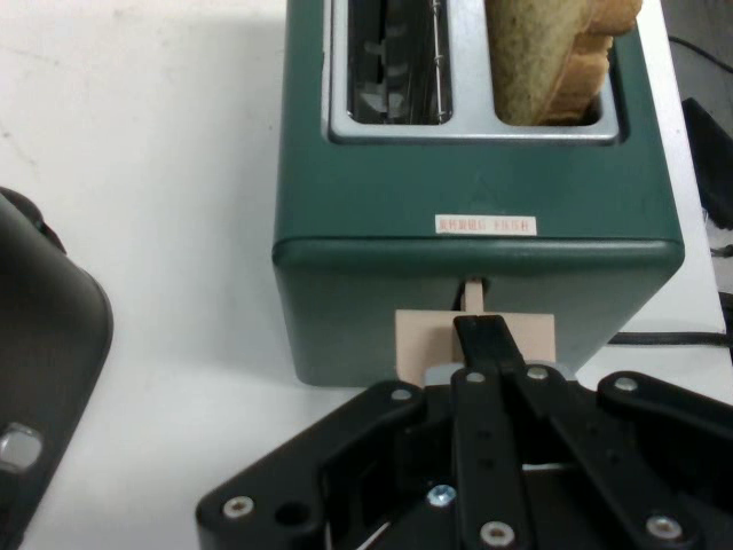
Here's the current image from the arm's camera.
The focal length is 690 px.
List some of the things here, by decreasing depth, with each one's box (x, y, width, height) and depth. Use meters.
bread slice: [486, 0, 155, 126], 0.223 m
green toaster: [273, 0, 411, 386], 0.212 m

